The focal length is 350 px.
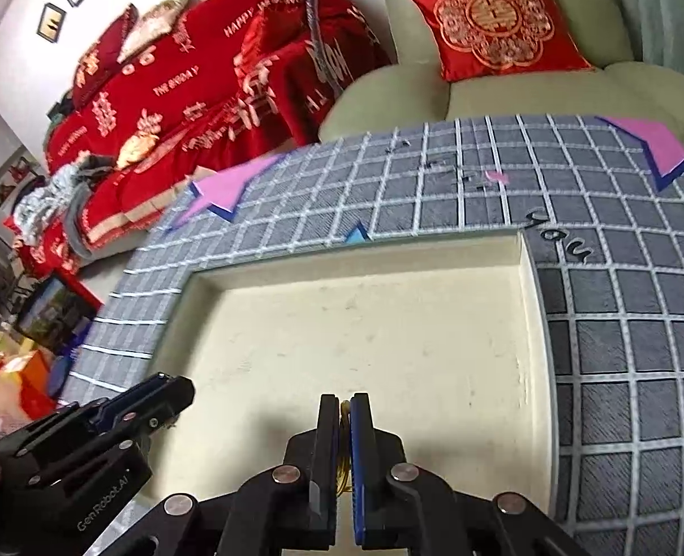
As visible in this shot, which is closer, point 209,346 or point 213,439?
point 213,439

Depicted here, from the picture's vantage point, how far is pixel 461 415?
17.9cm

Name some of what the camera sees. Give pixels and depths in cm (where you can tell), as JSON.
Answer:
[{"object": "cream tray", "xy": [327, 283], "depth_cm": 28.1}, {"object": "yellow cord bracelet", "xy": [344, 464]}]

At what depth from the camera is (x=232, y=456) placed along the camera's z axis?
0.691ft

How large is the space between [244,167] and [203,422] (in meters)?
0.401

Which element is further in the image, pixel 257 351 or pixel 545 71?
pixel 545 71

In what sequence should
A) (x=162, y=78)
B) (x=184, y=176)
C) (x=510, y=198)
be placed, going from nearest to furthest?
(x=510, y=198)
(x=184, y=176)
(x=162, y=78)

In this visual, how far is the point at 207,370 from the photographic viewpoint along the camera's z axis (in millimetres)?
270

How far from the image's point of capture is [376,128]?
58.7cm

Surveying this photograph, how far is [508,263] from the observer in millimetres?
227

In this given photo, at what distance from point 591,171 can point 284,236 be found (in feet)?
1.040

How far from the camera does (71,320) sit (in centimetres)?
57.7

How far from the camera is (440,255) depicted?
239mm

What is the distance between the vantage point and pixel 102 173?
4.932 ft

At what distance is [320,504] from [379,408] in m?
0.139

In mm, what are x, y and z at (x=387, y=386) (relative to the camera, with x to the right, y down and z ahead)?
(29, 67, 208)

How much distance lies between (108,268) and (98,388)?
165.2 centimetres

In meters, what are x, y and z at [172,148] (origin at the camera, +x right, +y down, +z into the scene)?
(-0.617, -0.496, 1.119)
